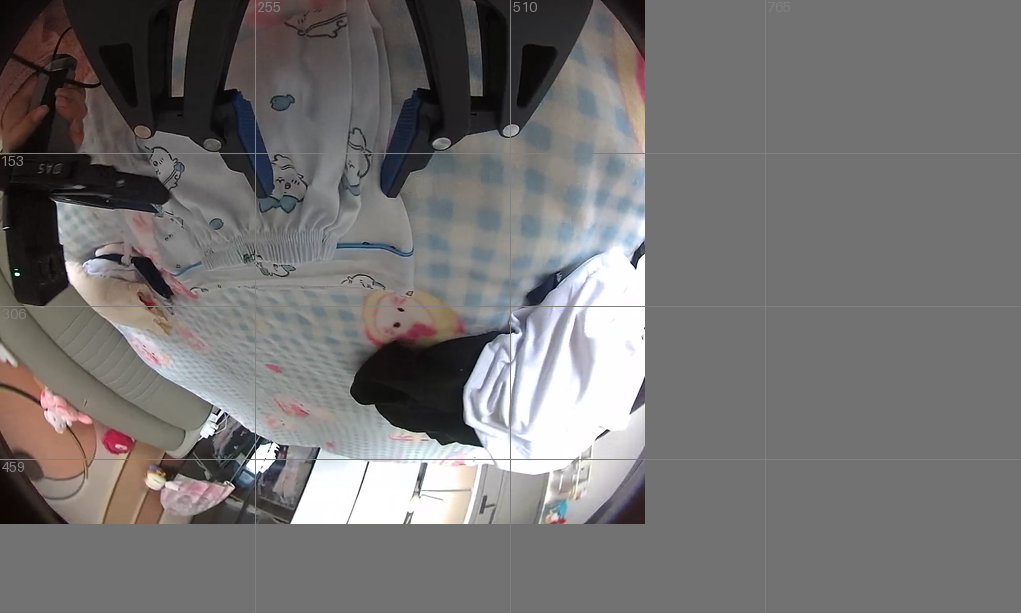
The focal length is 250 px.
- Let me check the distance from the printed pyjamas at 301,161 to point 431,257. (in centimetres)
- Approx. 10.4 centimetres.
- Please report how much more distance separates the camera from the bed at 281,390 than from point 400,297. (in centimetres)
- Approx. 35.2 centimetres.
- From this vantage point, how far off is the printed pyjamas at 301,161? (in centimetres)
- Approx. 12.9 centimetres.
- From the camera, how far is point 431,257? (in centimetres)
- Approx. 16.0 centimetres.
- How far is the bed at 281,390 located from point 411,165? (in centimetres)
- Approx. 61.6 centimetres.
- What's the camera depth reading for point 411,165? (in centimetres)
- Approx. 9.0 centimetres.
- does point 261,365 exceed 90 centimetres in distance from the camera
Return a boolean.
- False
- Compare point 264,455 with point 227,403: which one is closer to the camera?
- Point 227,403.
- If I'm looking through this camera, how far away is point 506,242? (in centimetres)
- Approx. 12.6 centimetres.
